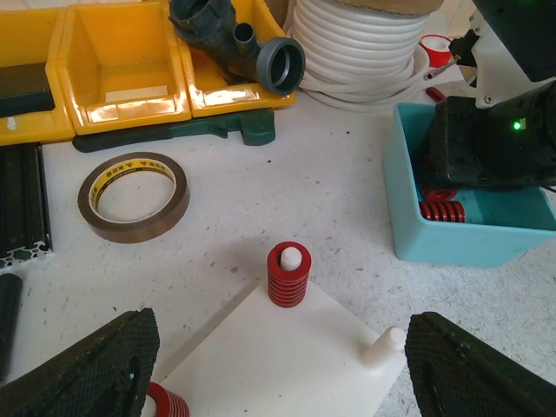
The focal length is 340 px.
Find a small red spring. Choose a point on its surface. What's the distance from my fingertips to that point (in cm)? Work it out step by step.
Where the fingertips would meet: pixel (285, 331), depth ≈ 9.5 cm
Small red spring: pixel (287, 284), depth ≈ 23.0 cm
Ahead = object depth − fingertip depth = 23.0 − 9.5 = 13.5 cm
Right of the fingertips ≈ 0.2 cm
Down from the fingertips ≈ 1.5 cm
Straight-line distance = √(ahead² + right² + down²) = √(13.5² + 0.2² + 1.5²) = 13.6 cm
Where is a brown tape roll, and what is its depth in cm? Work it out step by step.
Pixel: (149, 228)
Edges: (81, 215), (186, 180)
Size in pixels = √((186 − 81)² + (215 − 180)²) = 111 px
Physical size ≈ 9.6 cm
Distance = focal length × physical size ÷ size in pixels = 340 × 9.6 ÷ 111 = 29.4 cm
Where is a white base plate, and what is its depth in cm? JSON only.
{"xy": [273, 360], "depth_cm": 24.8}
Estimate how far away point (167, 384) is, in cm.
23.5
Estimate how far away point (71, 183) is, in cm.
34.4
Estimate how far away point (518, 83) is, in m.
0.224
